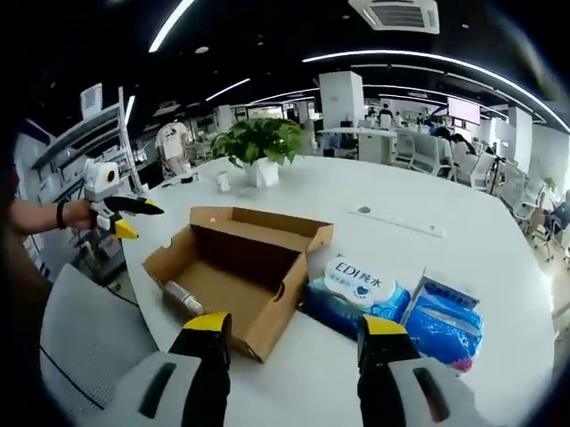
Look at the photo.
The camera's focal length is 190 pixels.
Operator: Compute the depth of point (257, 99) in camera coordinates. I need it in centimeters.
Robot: About 499.9 centimeters.
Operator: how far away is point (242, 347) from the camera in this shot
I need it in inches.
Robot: About 7.4 inches.
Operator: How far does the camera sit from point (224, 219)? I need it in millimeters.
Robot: About 500 millimeters.
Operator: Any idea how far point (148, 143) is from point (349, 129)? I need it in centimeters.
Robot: About 574.7 centimeters.
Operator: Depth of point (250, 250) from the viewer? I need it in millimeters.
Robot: About 327 millimeters.
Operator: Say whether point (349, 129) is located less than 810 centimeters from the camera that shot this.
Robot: Yes.
